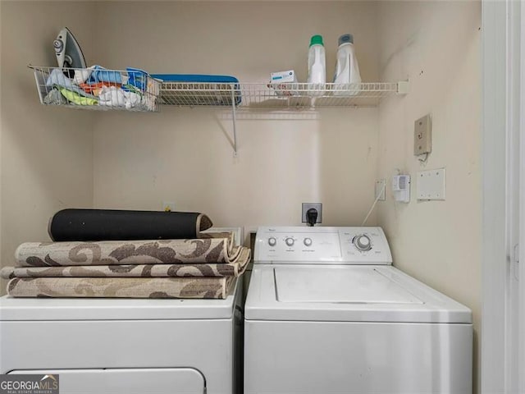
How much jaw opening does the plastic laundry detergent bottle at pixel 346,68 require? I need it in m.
~0.10 metres
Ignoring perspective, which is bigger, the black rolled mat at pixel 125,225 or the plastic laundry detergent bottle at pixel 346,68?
the black rolled mat
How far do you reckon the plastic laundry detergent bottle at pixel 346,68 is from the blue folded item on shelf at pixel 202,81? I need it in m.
~0.63 metres
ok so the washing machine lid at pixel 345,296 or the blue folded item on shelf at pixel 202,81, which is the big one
the washing machine lid
